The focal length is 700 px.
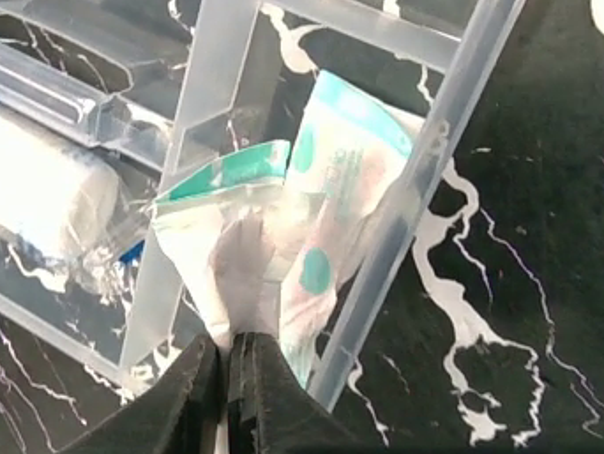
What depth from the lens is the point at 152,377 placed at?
0.229 m

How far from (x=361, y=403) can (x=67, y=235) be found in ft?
0.311

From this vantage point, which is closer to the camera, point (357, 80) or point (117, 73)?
point (357, 80)

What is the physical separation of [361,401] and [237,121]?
8.7 cm

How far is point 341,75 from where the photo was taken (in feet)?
0.551

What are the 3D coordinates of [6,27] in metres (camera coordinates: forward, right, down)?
(0.203, -0.087, -0.059)

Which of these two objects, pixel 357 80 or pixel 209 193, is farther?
pixel 357 80

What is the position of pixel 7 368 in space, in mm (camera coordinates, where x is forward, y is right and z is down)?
(259, -114, 54)

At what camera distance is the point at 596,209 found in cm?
15.6

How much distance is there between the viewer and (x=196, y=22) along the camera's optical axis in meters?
0.177

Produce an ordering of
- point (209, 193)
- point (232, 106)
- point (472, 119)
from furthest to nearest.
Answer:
point (232, 106) → point (472, 119) → point (209, 193)

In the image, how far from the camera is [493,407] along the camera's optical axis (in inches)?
7.20

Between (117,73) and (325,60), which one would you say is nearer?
(325,60)

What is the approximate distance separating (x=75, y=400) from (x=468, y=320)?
0.496 ft

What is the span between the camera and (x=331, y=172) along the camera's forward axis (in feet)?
0.545

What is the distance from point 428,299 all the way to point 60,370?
0.142m

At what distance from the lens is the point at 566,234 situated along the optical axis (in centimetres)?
16.1

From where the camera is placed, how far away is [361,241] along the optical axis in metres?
0.166

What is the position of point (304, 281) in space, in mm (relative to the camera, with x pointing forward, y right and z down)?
(146, 0, 12)

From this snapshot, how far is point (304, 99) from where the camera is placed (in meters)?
0.174

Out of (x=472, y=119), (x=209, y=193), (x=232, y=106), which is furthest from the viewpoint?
(x=232, y=106)

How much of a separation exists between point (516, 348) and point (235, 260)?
7.9cm

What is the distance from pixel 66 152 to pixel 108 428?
11.3 centimetres
